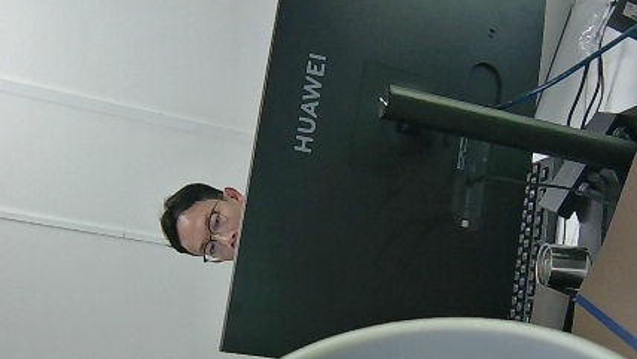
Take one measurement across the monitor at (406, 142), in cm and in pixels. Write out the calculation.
Real size ~ 31.9 cm
Edge pixels: (260, 121), (531, 161)
Size in pixels = sqrt((531 - 260)**2 + (161 - 121)**2) = 274 px
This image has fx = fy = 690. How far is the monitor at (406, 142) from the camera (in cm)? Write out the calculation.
Distance from the camera = focal length * real size / size in pixels = 690 * 31.9 / 274 = 80.3 cm
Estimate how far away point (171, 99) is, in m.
2.34
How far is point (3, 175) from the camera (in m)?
2.26
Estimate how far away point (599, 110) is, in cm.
92.3
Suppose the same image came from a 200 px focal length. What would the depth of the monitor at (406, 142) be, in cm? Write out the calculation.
Distance from the camera = focal length * real size / size in pixels = 200 * 31.9 / 274 = 23.3 cm
